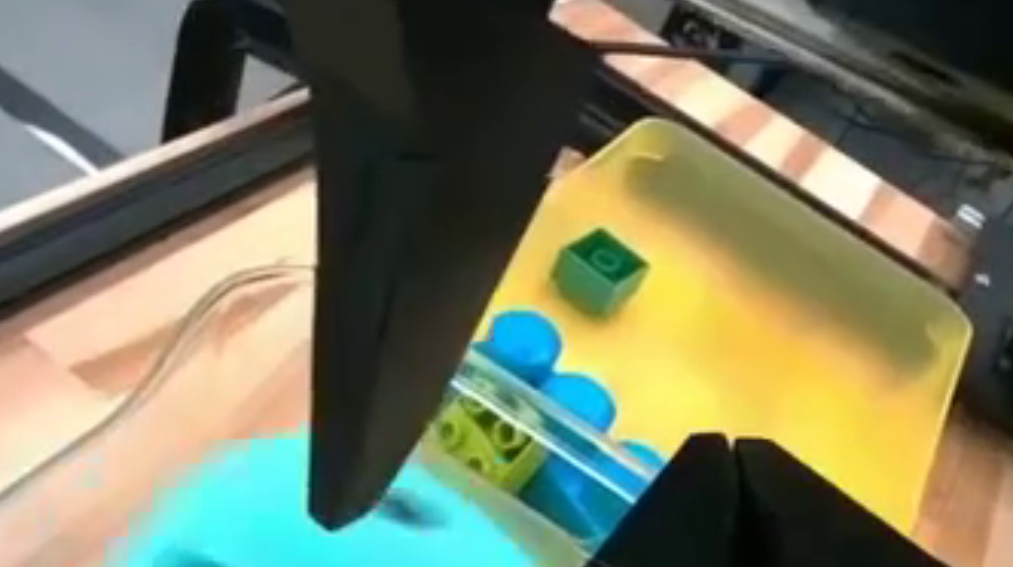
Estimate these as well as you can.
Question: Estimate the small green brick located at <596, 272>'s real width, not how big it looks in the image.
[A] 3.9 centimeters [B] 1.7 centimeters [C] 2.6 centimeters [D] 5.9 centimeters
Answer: A

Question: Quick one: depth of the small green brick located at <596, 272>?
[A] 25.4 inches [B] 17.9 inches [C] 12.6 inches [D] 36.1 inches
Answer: B

